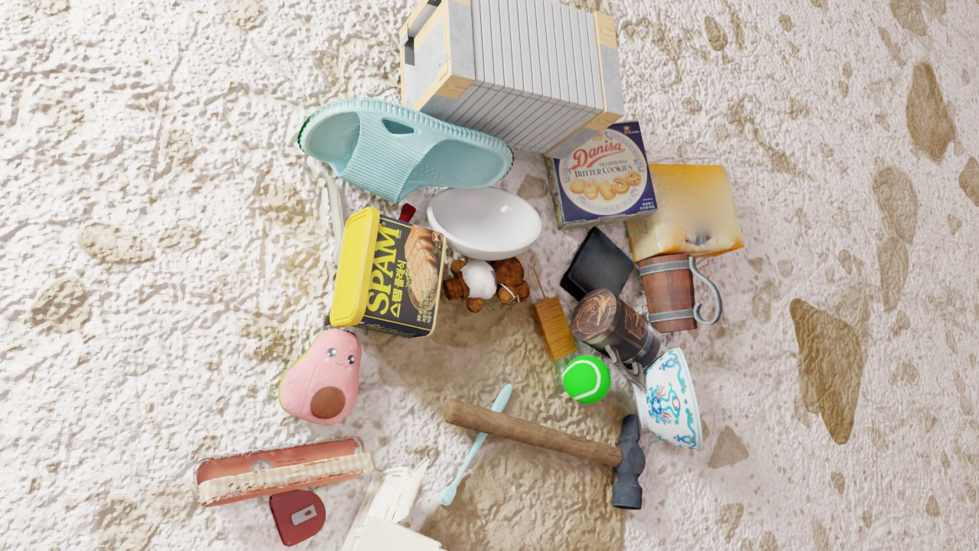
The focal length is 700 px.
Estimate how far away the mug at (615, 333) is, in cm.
97.6
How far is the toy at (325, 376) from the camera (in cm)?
78.4
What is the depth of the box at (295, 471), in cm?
74.3
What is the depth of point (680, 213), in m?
1.083
